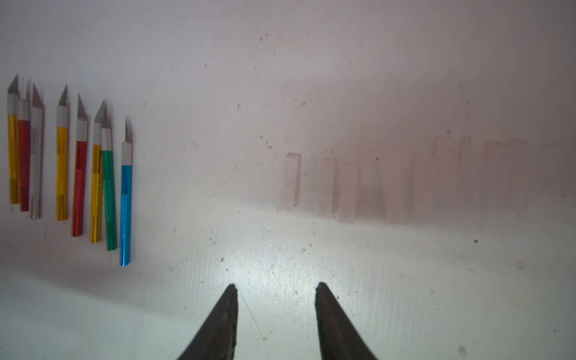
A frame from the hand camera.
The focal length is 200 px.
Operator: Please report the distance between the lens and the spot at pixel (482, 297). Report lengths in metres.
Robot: Around 0.146 m.
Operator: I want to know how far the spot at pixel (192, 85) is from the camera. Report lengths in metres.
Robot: Estimated at 0.184 m.
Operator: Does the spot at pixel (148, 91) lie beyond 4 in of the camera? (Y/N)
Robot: Y
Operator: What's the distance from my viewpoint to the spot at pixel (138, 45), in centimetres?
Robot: Depth: 19.3 cm.
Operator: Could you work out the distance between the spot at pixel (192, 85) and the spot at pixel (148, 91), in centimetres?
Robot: roughly 4.7 cm
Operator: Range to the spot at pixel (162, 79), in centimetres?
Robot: Its depth is about 18.9 cm.
